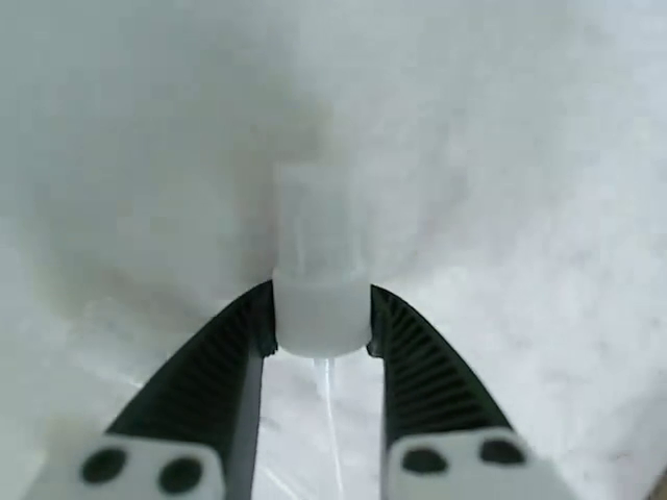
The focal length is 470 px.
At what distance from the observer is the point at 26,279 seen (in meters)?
0.125

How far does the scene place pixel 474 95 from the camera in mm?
132

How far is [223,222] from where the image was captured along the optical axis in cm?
13.1

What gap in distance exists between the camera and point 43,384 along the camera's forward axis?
0.136 m

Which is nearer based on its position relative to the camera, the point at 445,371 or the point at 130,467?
the point at 130,467

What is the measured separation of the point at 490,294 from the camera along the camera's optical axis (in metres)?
0.153

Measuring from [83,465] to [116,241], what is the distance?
0.223 feet

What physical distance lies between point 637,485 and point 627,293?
0.305 feet

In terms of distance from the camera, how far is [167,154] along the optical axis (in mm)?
122

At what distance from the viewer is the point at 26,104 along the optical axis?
11.2cm

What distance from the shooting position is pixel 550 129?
140mm

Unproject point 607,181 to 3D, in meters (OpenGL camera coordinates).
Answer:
(0.083, 0.022, -0.150)

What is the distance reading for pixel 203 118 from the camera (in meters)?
0.121

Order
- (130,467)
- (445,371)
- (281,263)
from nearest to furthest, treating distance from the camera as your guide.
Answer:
(130,467), (445,371), (281,263)

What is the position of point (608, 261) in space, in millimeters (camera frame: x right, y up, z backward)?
(89, -4, -159)

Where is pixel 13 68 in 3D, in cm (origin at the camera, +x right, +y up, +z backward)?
(-7.7, 4.2, -10.9)

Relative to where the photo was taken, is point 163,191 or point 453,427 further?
point 163,191

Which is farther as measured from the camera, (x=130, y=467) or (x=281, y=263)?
(x=281, y=263)

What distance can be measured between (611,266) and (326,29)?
12.0 cm

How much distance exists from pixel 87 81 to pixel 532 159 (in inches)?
4.82

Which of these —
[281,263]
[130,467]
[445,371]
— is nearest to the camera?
[130,467]

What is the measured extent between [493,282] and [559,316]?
0.097ft

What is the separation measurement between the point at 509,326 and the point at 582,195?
0.048m
